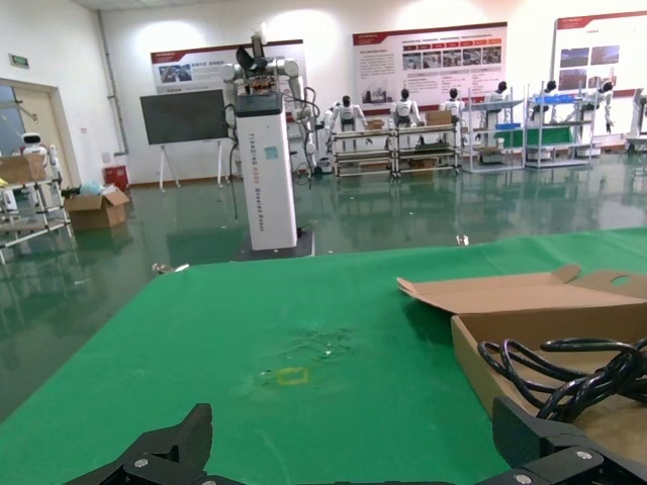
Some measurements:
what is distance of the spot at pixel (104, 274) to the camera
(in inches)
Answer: Its depth is about 131.2in.
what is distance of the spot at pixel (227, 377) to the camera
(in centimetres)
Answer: That's 51.5cm.
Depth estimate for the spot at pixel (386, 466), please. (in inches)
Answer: It's roughly 14.3in from the lens.
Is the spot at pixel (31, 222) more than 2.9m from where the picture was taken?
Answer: Yep
